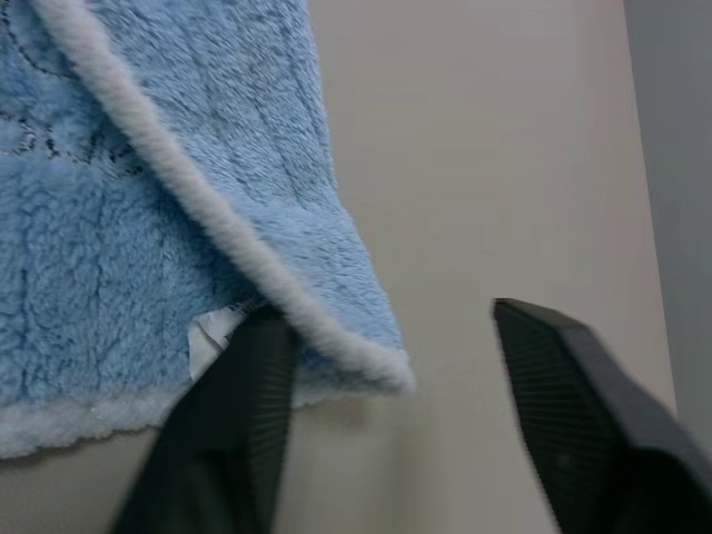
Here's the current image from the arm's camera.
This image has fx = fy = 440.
Which is further into the scene, the small white tag at (210, 333) or the point at (267, 71)?
the point at (267, 71)
What distance separates the point at (81, 318) from the camera?
7.8 centimeters
How far back from the lens is the point at (239, 177)?
10.1 centimeters
Depth to the point at (39, 147), please.
7.8 centimeters
What distance is the point at (49, 476) from the camera at?
8.1 centimeters
Find the distance between the point at (81, 413) and the camera.
7.8 centimeters
Estimate the distance that separates the point at (39, 147) and the small white tag at (210, 333).
4.6 centimeters
